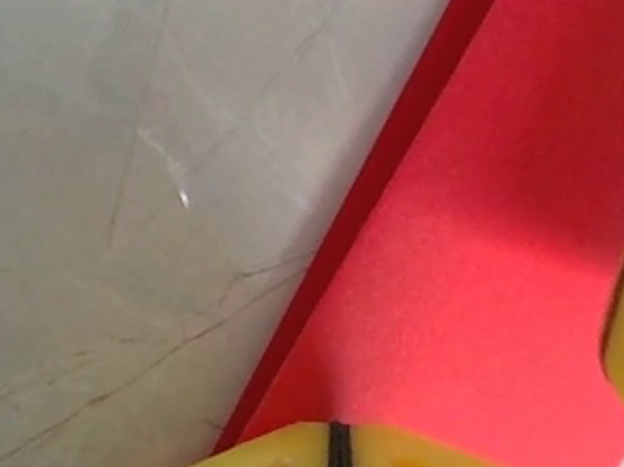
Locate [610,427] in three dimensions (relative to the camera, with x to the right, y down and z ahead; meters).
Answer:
(0.052, 0.033, 0.148)

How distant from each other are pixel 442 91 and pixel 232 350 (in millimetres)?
35

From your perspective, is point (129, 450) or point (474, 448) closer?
point (129, 450)

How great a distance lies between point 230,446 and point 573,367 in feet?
0.201

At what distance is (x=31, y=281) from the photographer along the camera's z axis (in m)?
0.068

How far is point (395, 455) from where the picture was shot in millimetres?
82

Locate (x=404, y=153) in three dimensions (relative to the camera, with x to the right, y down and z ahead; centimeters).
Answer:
(1.0, -0.9, 9.0)

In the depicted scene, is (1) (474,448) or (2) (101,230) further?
(1) (474,448)

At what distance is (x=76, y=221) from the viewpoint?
69mm

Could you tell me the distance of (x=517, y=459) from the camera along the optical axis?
0.437ft

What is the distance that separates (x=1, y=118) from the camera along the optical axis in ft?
0.198

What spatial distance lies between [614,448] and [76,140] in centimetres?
12.3

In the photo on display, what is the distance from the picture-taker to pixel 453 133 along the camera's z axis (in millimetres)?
92

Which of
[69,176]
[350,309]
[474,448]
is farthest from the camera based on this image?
[474,448]

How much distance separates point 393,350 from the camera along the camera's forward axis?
3.99 inches

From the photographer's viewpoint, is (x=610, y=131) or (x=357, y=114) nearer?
(x=357, y=114)

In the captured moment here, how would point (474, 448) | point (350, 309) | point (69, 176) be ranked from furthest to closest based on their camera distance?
point (474, 448) → point (350, 309) → point (69, 176)

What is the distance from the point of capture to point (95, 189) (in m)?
0.068

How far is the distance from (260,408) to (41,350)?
2.8 cm

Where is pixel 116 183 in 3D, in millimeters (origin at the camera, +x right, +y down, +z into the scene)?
(-16, -4, 69)

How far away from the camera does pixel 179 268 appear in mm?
78

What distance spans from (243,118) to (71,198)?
1.7 centimetres
